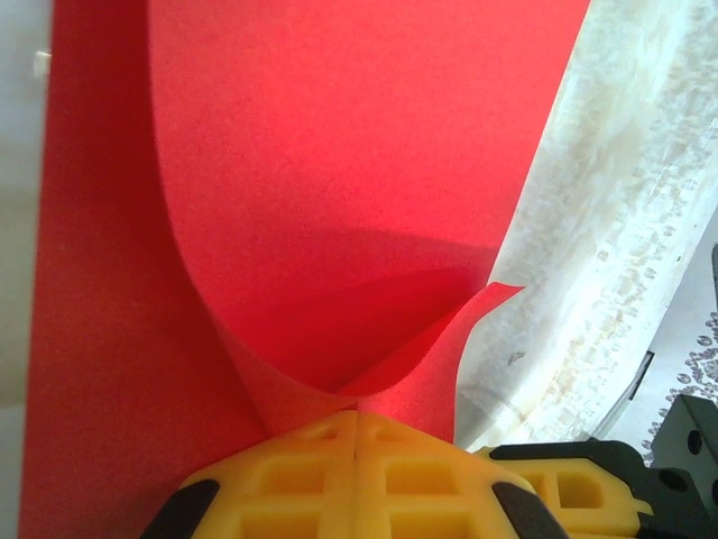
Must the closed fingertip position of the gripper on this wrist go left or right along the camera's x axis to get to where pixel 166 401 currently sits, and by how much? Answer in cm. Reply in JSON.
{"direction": "left", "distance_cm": 2.5}

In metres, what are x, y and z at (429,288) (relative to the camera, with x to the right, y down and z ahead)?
(0.017, 0.003, 0.097)

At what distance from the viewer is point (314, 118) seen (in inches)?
2.43

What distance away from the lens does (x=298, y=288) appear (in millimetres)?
71

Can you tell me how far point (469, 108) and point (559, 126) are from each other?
42 mm

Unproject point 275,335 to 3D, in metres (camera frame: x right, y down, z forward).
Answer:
(-0.012, 0.010, 0.071)

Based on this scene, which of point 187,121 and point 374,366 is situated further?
point 374,366

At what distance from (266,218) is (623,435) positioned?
0.77 m

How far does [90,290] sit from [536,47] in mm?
91

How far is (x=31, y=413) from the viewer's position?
0.05 m

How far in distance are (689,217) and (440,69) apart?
1.201ft

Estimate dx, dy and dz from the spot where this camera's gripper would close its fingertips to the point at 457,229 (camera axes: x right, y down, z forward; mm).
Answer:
(22, -44, 2)

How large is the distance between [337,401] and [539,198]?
0.254 ft

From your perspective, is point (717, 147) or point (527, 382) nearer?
point (527, 382)

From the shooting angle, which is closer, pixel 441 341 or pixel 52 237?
pixel 52 237

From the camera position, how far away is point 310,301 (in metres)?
0.07

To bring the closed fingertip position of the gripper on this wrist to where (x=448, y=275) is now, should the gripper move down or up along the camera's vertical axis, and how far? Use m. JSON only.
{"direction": "up", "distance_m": 0.034}

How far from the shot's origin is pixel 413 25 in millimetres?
66

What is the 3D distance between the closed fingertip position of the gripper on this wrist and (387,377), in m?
0.01

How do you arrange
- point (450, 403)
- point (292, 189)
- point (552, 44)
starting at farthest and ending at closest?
1. point (450, 403)
2. point (552, 44)
3. point (292, 189)

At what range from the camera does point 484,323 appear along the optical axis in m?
0.13

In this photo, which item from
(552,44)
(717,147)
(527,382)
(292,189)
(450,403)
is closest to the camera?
(292,189)

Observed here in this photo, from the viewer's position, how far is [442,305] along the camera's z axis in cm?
10.4

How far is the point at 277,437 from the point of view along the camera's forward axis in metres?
0.08

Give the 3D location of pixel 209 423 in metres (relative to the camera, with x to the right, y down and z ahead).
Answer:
(-0.021, 0.022, 0.064)

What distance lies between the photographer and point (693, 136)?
0.23 m
